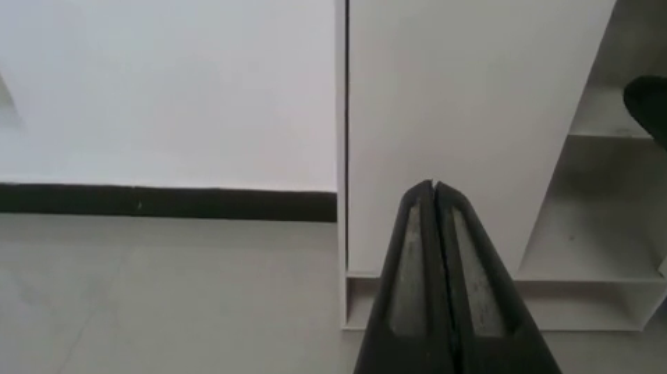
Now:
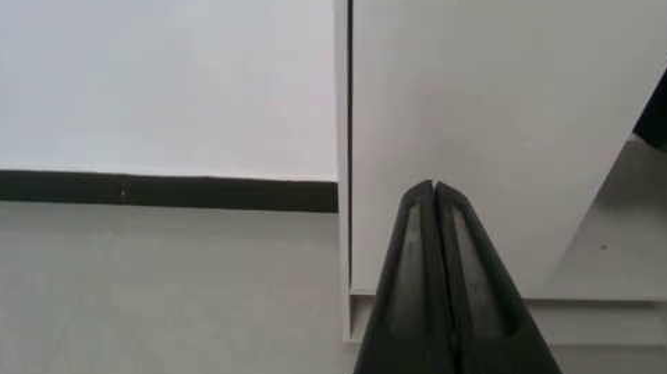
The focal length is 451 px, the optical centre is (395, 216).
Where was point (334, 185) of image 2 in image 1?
[333, 193]
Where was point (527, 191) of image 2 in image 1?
[496, 175]
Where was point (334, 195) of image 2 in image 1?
[332, 204]
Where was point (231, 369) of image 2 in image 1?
[240, 355]
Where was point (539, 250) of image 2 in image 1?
[511, 231]
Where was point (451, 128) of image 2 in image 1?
[432, 120]
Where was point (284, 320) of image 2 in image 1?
[288, 313]
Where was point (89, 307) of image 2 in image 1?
[109, 304]
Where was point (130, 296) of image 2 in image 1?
[146, 294]
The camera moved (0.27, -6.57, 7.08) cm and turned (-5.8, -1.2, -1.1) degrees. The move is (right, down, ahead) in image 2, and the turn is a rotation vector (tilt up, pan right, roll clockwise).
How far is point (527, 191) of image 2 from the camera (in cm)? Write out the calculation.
Same point in image 1: (496, 175)
Lens distortion: small
Without the rotation = (496, 175) rotated by (5.8, 1.2, 1.1) degrees = (509, 130)
Parallax in y = 130 - 191 = -61 px
Pixels from centre = 130 - 216 = -86 px
Depth = (focal length × move down - pixels from centre × move ahead) / parallax = (451 × (-6.57) - (-86) × 7.08) / (-61) = (-2963.07 - (-608.88)) / (-61) = -2354.19 / (-61) = 38.6 cm
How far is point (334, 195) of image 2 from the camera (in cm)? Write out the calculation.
Same point in image 1: (332, 204)
Lens distortion: small
Without the rotation = (332, 204) rotated by (5.8, 1.2, 1.1) degrees = (342, 157)
Parallax in y = 157 - 195 = -38 px
Pixels from centre = 157 - 216 = -59 px
Depth = (focal length × move down - pixels from centre × move ahead) / parallax = (451 × (-6.57) - (-59) × 7.08) / (-38) = (-2963.07 - (-417.72)) / (-38) = -2545.35 / (-38) = 67.0 cm
